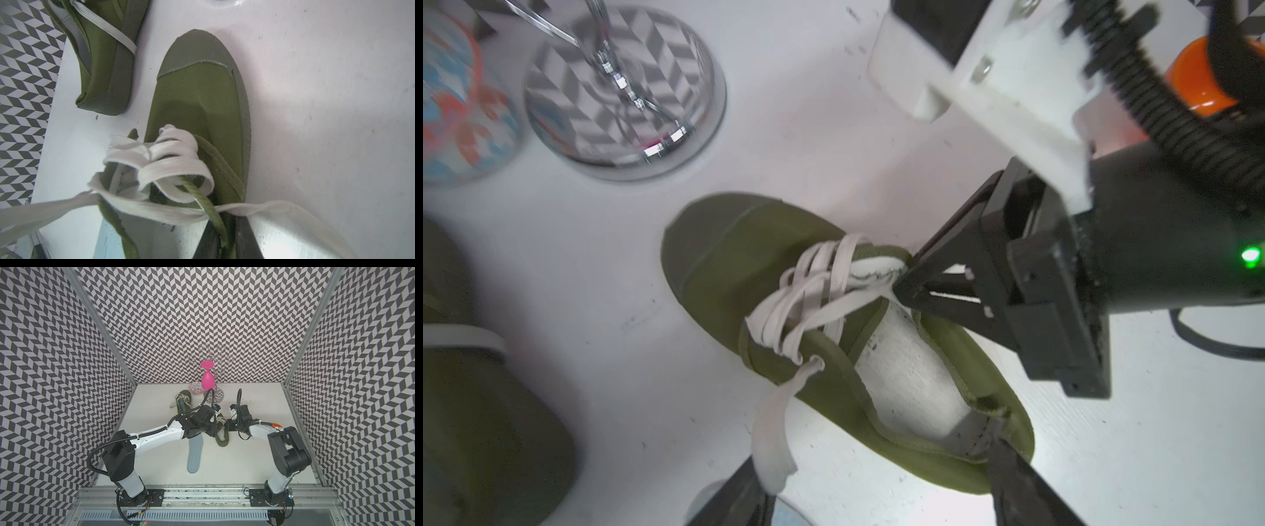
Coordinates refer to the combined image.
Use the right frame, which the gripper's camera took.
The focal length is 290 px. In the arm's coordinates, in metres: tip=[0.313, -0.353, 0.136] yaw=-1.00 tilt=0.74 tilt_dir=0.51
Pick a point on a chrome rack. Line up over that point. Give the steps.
Chrome rack: at (624, 91)
Spot straight below the gripper: (852, 399)
Offset right in the image ≈ -0.185 m
Offset up in the image ≈ 0.221 m
Image right, in the arm's axes = (cos(yaw), sin(yaw)) = (cos(-1.00), sin(-1.00)) = (0.540, -0.841)
Image up, in the arm's axes = (-sin(yaw), cos(yaw)) = (0.841, 0.540)
Move = offset right * image right + offset up * image up = -0.185 * (0.540, -0.841) + 0.221 * (0.841, 0.540) = (0.086, 0.275) m
Target = tip + move = (0.313, -0.353) + (0.086, 0.275) = (0.399, -0.078) m
Length of the move = sqrt(0.086^2 + 0.275^2) = 0.288 m
Lined up already (within 0.02 m)? 0.288 >= 0.02, so no
